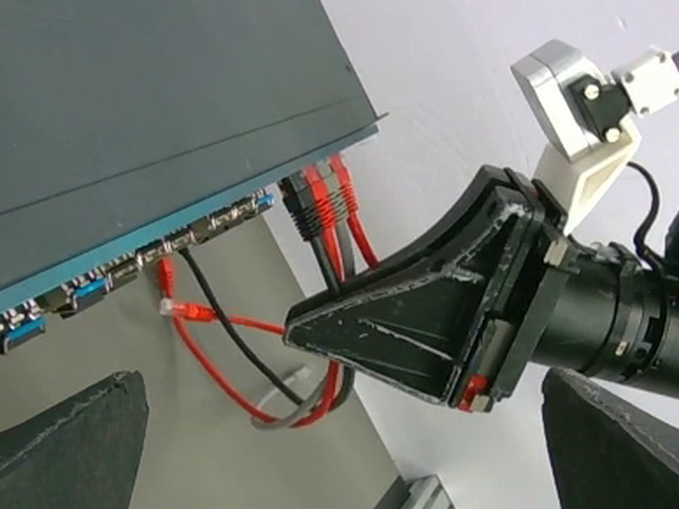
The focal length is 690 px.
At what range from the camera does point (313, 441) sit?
2.242 ft

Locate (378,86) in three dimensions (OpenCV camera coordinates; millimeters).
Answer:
(40, -174, 730)

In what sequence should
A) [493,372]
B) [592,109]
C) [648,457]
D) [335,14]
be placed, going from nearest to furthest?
[648,457], [592,109], [493,372], [335,14]

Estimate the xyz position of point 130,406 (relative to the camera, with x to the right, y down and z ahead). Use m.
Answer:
(-0.042, 0.031, 0.137)

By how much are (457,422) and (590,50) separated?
420mm

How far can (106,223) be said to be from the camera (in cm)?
18.4

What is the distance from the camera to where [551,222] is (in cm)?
28.3

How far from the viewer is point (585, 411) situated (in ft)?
0.40

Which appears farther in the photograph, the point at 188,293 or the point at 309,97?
the point at 188,293

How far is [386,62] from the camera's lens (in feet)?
2.36

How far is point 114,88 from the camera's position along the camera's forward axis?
0.21m

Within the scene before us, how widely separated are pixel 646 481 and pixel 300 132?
22.8 centimetres

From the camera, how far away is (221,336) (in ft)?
2.10

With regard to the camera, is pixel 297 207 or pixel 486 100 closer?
pixel 297 207

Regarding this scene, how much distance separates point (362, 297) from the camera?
30.5cm

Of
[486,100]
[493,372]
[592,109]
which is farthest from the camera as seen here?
[486,100]

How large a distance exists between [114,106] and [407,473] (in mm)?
716

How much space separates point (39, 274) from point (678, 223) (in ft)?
0.84

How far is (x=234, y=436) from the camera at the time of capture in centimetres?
60.2

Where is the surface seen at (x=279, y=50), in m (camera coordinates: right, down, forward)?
(-0.026, -0.089, 0.307)

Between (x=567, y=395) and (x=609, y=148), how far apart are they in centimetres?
16.9

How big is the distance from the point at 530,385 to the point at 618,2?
385 millimetres

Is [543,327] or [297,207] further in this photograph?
[297,207]
